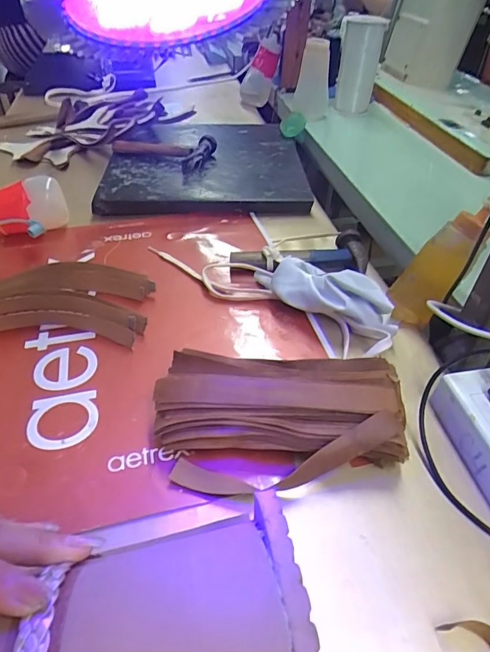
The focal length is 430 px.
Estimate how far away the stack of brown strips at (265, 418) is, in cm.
33.4
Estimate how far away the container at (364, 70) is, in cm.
86.8
